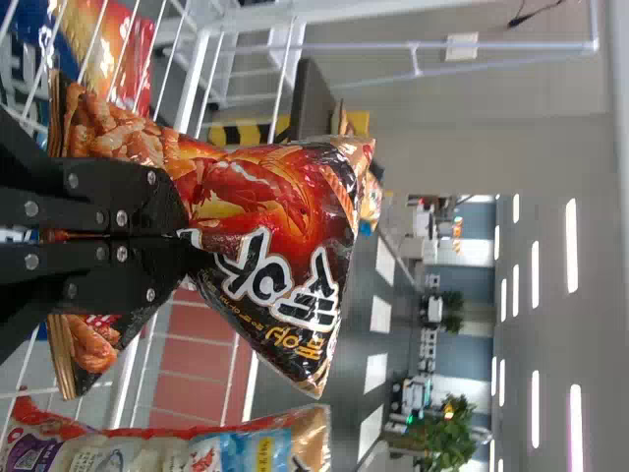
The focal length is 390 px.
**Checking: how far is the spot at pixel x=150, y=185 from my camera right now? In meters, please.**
about 0.137 meters

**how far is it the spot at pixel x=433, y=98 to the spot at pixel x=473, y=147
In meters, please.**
about 0.303 meters

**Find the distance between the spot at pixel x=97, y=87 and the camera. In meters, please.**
about 0.302 meters

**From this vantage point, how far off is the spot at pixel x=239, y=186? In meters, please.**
about 0.161 meters

